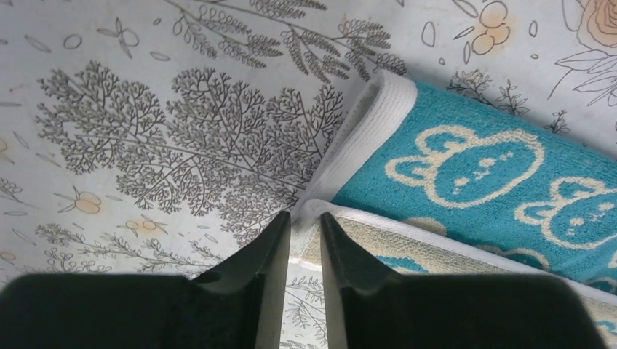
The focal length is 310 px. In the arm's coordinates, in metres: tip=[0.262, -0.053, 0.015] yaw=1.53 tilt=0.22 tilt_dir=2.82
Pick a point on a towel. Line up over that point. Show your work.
Towel: pixel (440, 163)
Going straight down, the gripper lands at: (304, 218)
Offset right in the picture: about 0.059 m
Offset up in the picture: about 0.028 m
Picture right, in the arm's axes = (cos(yaw), sin(yaw)) = (cos(1.53), sin(1.53)) = (0.041, 0.999)
Picture up, in the arm's axes = (-sin(yaw), cos(yaw)) = (-0.999, 0.041)
Move = offset right * picture right + offset up * picture up = 0.059 * (0.041, 0.999) + 0.028 * (-0.999, 0.041) = (-0.026, 0.060) m
New position = tip + move = (0.262, -0.053) + (-0.026, 0.060) = (0.236, 0.007) m
Distance to move = sqrt((-0.026)^2 + 0.060^2) = 0.065 m
Lined up already (within 0.02 m)? 0.065 >= 0.02, so no
